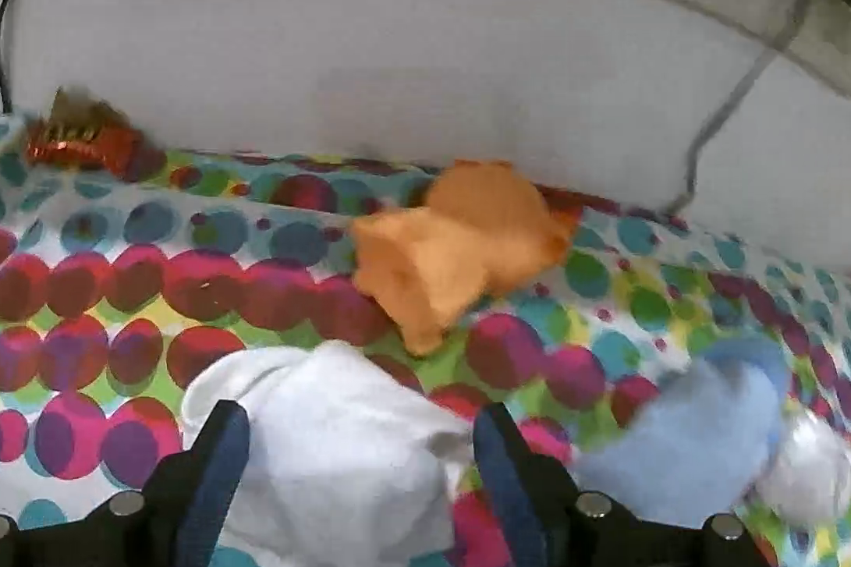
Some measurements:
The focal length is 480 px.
Q: The crumpled white cloth at pixel (344, 459) or the orange toy at pixel (453, 242): which one is nearer the camera?
A: crumpled white cloth
Q: Could a parallel gripper set to 10 centimetres close around the orange toy at pixel (453, 242)?
A: yes
Q: Estimate how far from the lens the red foil wrapper at pixel (79, 132) is. (Unit: centimeters) Leave out the unit.
A: 21.1
Q: Which would the camera see as farther away: the rolled blue towel at pixel (694, 421) or the dotted tablecloth at pixel (54, 288)?
A: dotted tablecloth
Q: Please, the length of the orange toy at pixel (453, 242)? (Unit: centimeters) Leave out the unit.
A: 7.1
